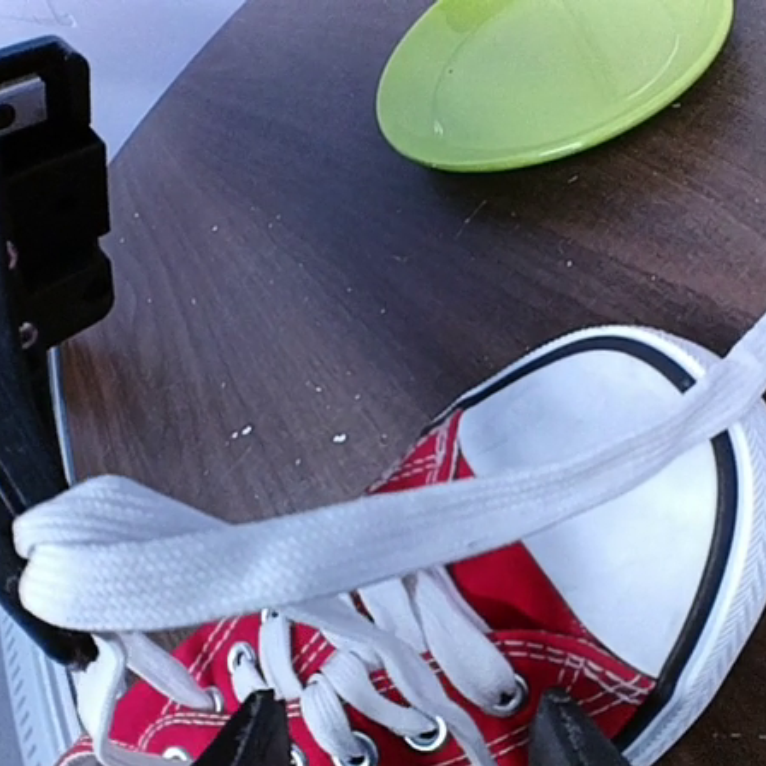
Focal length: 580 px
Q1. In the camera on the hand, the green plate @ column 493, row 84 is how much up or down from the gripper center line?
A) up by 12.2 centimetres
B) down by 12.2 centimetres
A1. A

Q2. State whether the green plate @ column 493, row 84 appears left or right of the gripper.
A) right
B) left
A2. A

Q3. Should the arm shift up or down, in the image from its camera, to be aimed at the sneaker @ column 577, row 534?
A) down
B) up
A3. B

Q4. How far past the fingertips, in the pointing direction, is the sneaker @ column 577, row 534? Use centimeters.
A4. 1.4 centimetres

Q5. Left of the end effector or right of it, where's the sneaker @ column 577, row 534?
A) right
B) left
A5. A

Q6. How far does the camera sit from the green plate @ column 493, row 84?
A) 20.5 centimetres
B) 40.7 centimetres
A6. A

